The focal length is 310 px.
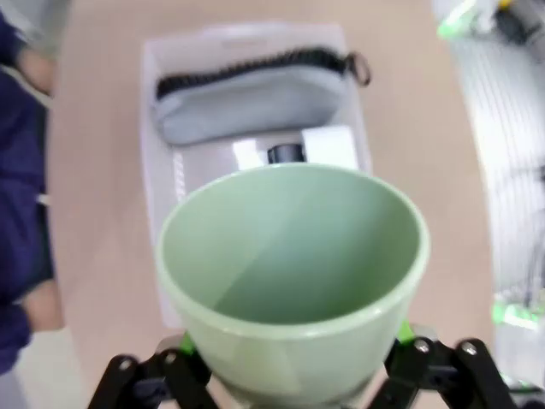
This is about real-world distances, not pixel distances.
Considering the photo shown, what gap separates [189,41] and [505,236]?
660 millimetres

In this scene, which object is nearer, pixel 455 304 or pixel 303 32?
pixel 303 32

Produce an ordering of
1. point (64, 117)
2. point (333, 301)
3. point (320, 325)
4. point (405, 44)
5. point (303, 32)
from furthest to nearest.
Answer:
point (405, 44) > point (64, 117) > point (303, 32) > point (333, 301) > point (320, 325)

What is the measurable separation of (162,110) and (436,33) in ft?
1.43

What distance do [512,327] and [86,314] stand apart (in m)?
0.73

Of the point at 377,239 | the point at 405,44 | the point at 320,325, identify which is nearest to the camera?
the point at 320,325

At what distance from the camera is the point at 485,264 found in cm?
36.8

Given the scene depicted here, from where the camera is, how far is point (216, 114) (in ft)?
0.97

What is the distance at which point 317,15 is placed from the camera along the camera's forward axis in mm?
384

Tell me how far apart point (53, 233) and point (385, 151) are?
43.5 centimetres

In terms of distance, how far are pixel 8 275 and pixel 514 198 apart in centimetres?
90.4

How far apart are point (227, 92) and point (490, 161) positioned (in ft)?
1.85

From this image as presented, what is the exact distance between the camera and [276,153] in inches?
11.83

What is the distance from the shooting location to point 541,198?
541 mm

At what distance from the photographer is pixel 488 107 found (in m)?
0.55

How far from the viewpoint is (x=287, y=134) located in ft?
1.18

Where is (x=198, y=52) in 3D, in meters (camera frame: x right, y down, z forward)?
(-0.081, -0.169, 0.310)

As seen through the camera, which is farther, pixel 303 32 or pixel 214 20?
pixel 214 20

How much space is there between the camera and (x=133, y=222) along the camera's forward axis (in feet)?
1.10

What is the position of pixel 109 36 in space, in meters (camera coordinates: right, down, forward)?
(-0.232, -0.241, 0.356)

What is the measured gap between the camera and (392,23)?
15.53 inches

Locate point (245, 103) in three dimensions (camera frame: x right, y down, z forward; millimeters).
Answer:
(-26, -98, 291)
